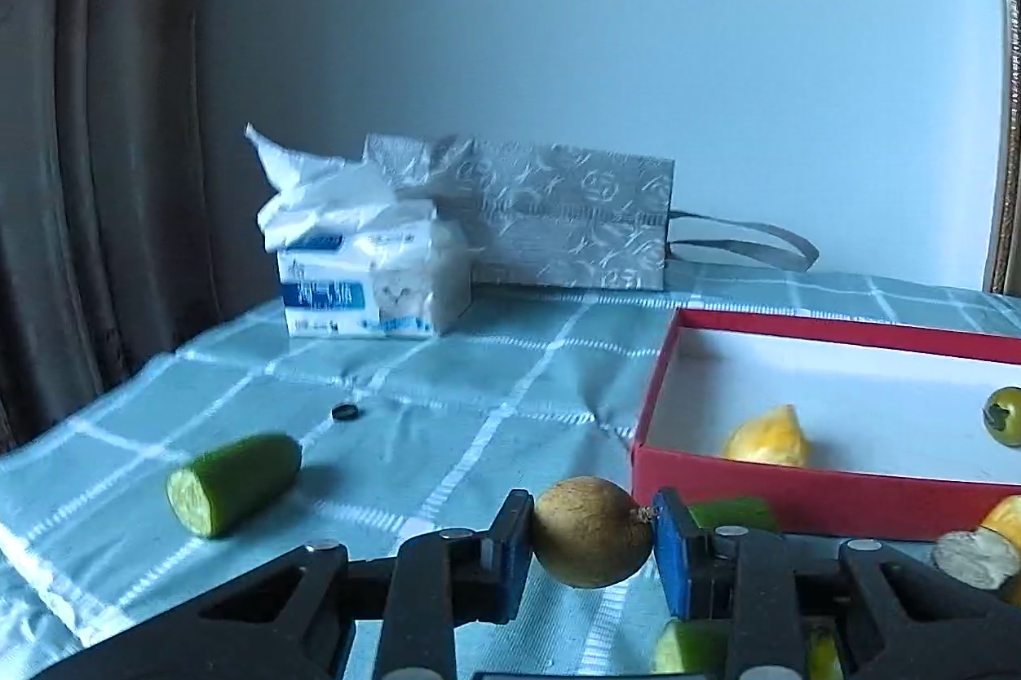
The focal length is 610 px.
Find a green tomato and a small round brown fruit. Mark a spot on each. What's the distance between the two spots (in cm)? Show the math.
Green tomato: pixel (1009, 415), depth ≈ 28.3 cm
Small round brown fruit: pixel (592, 533), depth ≈ 13.2 cm
Offset in the image plane ≈ 23.3 cm
Depth offset = 28.3 - 13.2 = 15.1 cm
Total distance = sqrt(offset in the image plane^2 + depth offset^2) = sqrt(23.3^2 + 15.1^2) = 27.8 cm
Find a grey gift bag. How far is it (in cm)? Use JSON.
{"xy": [567, 215], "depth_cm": 53.3}
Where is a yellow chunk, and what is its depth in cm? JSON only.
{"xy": [767, 439], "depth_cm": 26.0}
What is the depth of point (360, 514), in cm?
25.0
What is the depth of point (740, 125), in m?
0.75
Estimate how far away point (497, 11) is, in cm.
74.9
